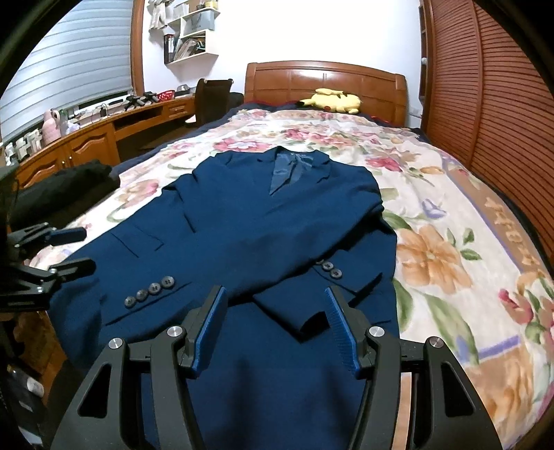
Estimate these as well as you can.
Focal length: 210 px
Checking: how far is the yellow plush toy located at <332, 100> from my camera right now? Give it in inches. Number only. Answer: 48.1
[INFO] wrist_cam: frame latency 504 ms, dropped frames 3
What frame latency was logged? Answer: 504 ms
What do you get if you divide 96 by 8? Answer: Dividing 96 by 8 gives 12.
Please verify whether the lens is less than 20 inches from the point located at <211, 100>. Yes or no? Answer: no
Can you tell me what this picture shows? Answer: A robot gripper with blue-tipped jaws reaches toward a navy garment with buttons spread over a flowery bed, with a wooden desk on the left and another gripper at the left edge.
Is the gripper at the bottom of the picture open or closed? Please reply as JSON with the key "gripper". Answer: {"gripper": "open"}
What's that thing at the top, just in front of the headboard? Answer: A soft yellow plush-looking item
